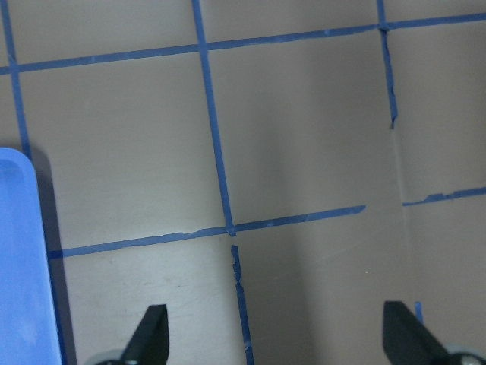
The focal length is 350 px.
Is the blue tray at (29, 341) less than 31 cm away from the gripper tips or not? Write 1 for yes and 0 for no.
0
